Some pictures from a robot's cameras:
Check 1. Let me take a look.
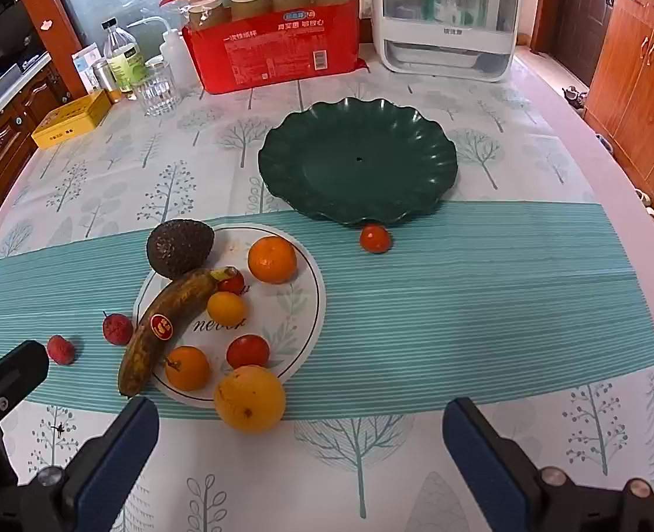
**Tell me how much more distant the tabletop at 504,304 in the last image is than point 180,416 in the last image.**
about 42 millimetres

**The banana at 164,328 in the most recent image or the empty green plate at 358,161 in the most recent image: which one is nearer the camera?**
the banana

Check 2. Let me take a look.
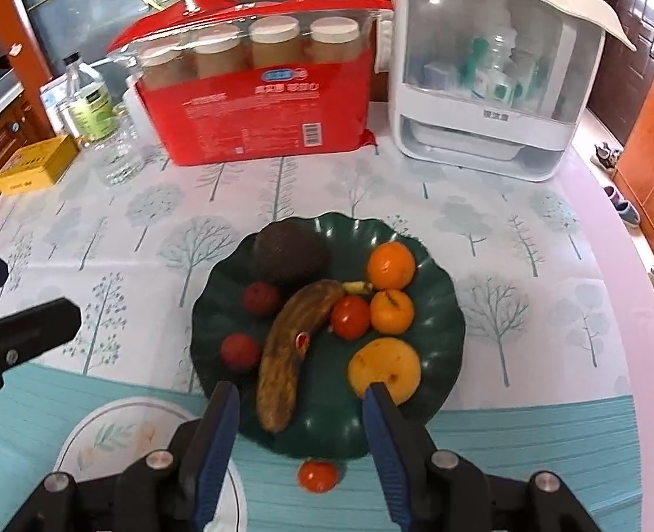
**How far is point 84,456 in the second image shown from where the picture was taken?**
about 244 millimetres

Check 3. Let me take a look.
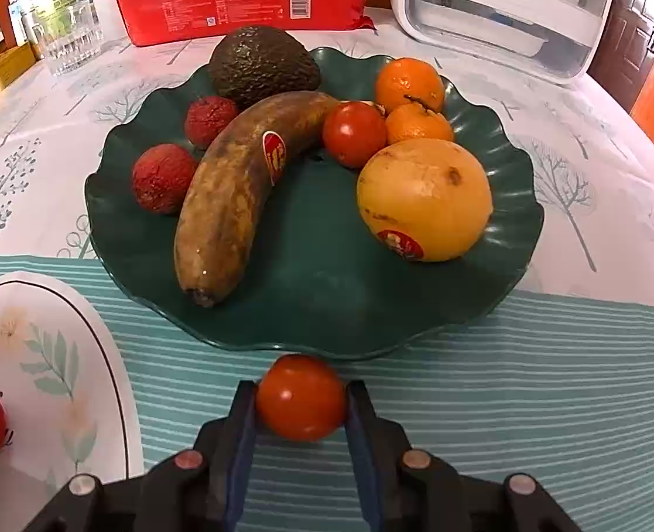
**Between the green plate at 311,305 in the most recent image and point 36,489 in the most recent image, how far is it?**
about 143 millimetres

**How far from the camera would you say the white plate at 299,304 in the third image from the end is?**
about 334 millimetres

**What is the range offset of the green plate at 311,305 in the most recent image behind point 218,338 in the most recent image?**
about 26 millimetres

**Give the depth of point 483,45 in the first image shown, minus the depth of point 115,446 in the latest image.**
379 millimetres

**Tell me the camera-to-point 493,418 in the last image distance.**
about 122 millimetres

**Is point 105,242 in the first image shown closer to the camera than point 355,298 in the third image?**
no

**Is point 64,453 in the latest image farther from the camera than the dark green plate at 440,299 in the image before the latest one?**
no

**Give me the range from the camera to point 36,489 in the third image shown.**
about 88 millimetres

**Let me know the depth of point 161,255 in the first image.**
about 318 millimetres

